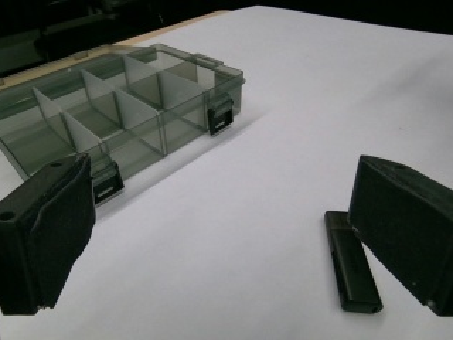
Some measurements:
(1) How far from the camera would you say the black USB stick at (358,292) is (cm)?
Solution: approx. 15.0 cm
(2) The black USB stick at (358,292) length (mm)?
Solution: approx. 60 mm
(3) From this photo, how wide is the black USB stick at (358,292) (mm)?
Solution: approx. 18 mm
